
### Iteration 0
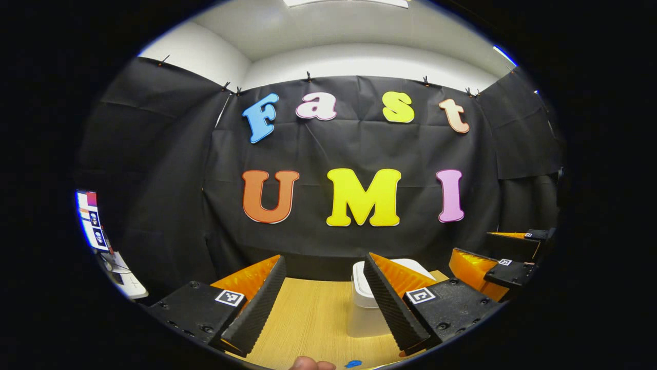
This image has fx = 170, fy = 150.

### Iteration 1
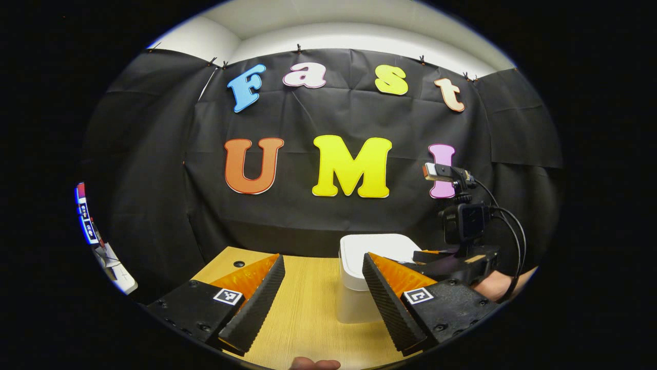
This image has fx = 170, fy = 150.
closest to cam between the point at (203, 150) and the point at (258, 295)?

point at (258, 295)

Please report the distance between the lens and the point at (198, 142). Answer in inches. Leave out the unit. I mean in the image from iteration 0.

27.2

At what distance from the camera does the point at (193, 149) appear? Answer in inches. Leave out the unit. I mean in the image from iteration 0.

26.1

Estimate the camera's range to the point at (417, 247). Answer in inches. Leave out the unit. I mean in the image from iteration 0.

26.3

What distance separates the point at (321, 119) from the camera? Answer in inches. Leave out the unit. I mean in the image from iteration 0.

31.6

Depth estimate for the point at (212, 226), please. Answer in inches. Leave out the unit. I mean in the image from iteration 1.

26.8

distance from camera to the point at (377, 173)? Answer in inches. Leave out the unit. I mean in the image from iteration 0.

28.3

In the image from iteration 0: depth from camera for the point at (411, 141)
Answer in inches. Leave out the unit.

29.3

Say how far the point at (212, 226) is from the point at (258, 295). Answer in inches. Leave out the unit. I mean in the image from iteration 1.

33.0

